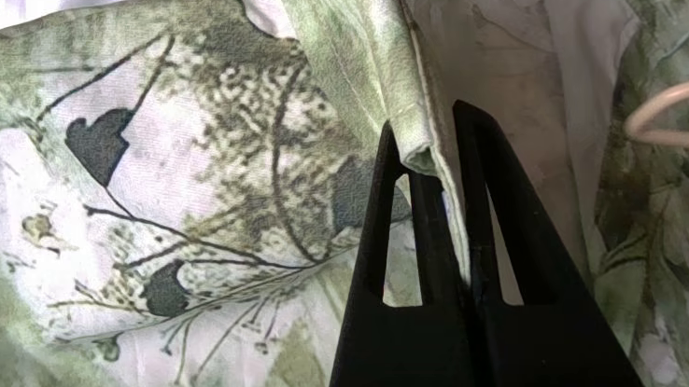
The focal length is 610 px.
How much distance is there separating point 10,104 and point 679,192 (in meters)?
0.297

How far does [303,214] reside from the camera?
223mm

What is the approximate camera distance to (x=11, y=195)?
218mm

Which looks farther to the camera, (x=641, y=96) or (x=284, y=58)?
(x=641, y=96)

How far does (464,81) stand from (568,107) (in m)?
0.055

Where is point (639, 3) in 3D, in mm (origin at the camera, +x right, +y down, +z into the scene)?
(157, -101, 306)

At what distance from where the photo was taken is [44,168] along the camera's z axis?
21.6cm

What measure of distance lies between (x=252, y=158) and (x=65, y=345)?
89 mm

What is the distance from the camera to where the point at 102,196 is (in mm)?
215

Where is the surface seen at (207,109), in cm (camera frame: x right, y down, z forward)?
(-4.9, -3.0, 22.1)

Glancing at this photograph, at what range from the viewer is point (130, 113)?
8.62 inches

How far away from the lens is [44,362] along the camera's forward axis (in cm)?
21.4

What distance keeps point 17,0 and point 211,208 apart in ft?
0.375

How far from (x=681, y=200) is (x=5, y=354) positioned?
0.976 feet

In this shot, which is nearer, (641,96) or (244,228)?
(244,228)

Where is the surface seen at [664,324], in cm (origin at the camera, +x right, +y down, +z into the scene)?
(14.7, 6.0, 27.3)

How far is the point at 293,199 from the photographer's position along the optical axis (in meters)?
0.222

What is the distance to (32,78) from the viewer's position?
21.7 centimetres

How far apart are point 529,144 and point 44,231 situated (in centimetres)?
19.5

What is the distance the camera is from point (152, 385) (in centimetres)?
22.0

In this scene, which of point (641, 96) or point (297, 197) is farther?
point (641, 96)
